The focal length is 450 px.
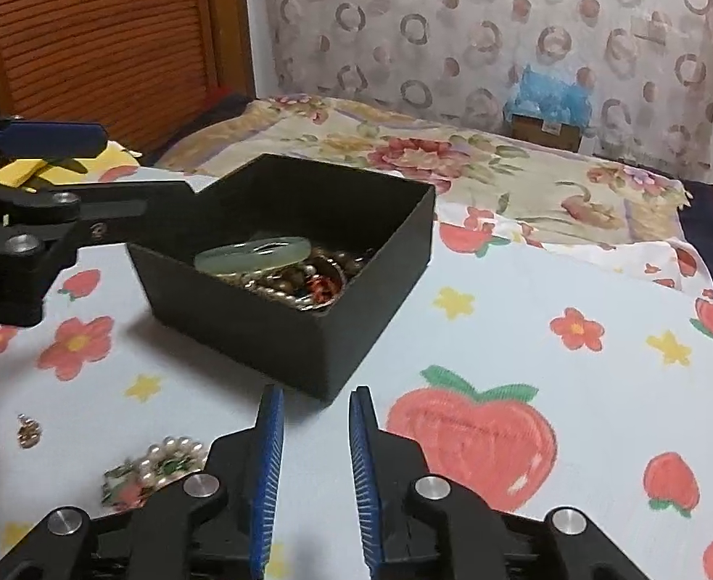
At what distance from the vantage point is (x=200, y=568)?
5.9cm

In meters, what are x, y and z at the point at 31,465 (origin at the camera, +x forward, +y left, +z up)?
(0.167, 0.160, -0.089)

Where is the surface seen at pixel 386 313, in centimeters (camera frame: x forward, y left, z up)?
(23.7, -1.6, -1.2)

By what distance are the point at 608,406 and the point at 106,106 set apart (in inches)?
45.39

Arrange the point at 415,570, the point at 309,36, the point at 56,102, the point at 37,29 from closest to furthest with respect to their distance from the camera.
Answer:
the point at 415,570, the point at 37,29, the point at 56,102, the point at 309,36

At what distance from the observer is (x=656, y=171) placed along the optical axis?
1.61 meters

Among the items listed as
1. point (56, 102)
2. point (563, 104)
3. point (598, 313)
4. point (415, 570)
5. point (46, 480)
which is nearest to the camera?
point (415, 570)

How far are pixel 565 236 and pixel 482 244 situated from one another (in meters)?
0.63

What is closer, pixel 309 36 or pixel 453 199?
pixel 453 199

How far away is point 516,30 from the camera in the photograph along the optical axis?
162.5cm

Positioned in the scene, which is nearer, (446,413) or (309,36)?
(446,413)

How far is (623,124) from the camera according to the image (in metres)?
1.62

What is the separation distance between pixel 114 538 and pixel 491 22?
6.880 feet

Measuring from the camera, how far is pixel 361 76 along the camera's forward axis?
79.99 inches

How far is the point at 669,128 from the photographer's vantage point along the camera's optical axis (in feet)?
4.93

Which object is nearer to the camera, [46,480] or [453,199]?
[46,480]

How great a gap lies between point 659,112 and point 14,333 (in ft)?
7.06

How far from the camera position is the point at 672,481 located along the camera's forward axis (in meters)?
0.16

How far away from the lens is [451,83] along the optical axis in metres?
1.89

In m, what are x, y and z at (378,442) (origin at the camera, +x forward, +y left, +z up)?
(0.093, -0.005, -0.033)

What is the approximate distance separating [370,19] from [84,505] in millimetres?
2172

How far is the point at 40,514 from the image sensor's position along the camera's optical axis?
5.81 inches
